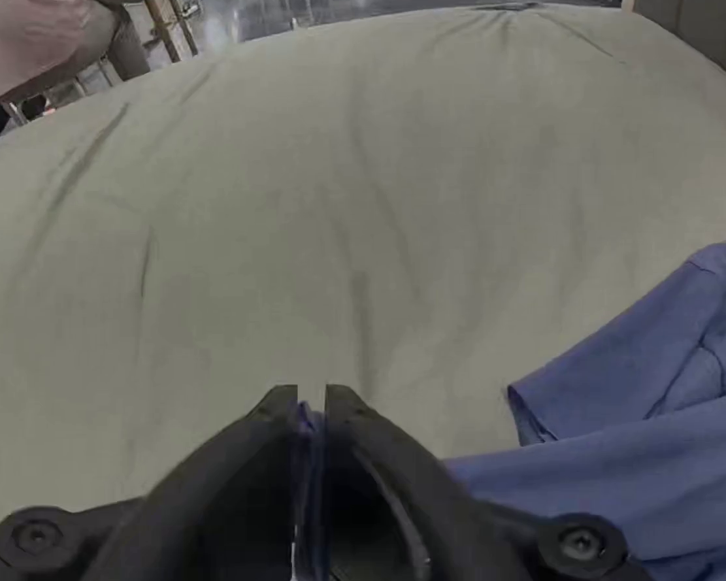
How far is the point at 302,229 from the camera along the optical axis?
0.999 feet

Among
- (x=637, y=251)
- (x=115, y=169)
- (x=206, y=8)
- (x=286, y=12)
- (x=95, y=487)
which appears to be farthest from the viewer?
(x=206, y=8)

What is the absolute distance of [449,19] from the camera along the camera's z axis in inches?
21.88

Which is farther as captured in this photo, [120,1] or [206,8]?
[206,8]

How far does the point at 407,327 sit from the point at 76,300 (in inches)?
11.40

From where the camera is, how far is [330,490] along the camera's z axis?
97 millimetres

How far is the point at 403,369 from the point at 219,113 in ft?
1.29

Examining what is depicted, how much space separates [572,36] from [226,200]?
2.233 feet

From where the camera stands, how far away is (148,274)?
11.26 inches

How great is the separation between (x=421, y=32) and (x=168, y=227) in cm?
52.0

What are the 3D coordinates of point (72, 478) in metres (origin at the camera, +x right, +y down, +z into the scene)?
(-0.198, 0.147, 0.192)

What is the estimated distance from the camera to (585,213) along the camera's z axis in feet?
0.98

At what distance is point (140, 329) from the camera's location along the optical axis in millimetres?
258

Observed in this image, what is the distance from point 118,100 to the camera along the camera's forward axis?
483 millimetres

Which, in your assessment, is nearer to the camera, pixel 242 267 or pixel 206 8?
pixel 242 267

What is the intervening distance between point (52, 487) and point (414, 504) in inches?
11.11

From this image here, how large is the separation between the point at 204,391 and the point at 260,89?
0.40m

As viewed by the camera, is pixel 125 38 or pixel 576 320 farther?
pixel 125 38

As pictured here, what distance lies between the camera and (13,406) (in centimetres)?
21.6

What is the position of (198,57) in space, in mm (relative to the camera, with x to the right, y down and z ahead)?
(-293, -423, 540)

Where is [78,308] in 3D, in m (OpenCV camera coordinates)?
(-0.251, 0.025, 0.268)

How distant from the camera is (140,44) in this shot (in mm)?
1032

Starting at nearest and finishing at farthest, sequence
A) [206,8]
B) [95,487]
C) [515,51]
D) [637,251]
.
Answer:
[95,487]
[637,251]
[515,51]
[206,8]
